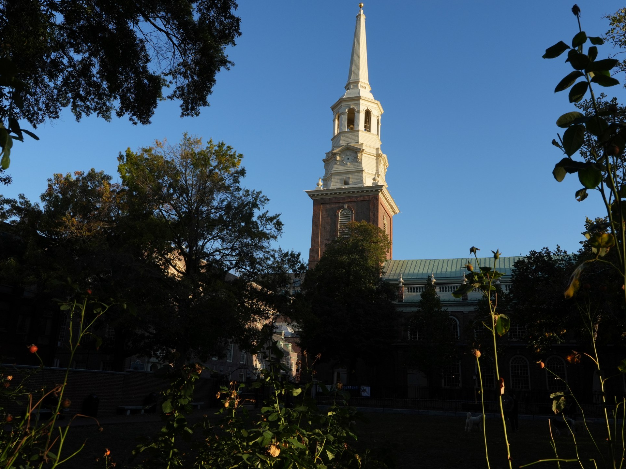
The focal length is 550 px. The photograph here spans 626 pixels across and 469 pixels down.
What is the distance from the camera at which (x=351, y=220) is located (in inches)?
2169

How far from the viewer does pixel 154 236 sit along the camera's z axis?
25.7 meters

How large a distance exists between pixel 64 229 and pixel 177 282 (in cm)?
572

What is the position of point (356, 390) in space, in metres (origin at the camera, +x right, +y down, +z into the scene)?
(3.40, 12.02, 42.66)

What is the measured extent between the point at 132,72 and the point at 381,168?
49798 mm

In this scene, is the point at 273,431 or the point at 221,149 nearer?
the point at 273,431

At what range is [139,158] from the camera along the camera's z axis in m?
30.0

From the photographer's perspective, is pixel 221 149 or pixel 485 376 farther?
pixel 485 376

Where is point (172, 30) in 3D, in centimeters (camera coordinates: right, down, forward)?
(-274, -399, 1099)

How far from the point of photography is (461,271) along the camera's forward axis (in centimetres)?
5871

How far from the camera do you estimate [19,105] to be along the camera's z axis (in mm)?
1912

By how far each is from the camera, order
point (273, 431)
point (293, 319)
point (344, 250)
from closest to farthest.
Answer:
point (273, 431) → point (293, 319) → point (344, 250)

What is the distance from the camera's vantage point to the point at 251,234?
27.7m

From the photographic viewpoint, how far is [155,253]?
26.8m

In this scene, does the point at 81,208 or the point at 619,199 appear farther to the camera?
the point at 81,208

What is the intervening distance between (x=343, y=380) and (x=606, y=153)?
2022 inches

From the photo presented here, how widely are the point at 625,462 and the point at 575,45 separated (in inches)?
463

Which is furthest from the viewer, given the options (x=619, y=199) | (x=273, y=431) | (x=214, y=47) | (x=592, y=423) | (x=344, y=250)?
(x=344, y=250)

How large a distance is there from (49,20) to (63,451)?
8.05 meters

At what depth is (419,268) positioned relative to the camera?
61651 mm

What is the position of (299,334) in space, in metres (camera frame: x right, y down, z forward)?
(-0.85, 6.59, 36.66)

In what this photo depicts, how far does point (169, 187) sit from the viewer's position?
91.1 ft

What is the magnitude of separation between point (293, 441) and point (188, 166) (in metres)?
25.9
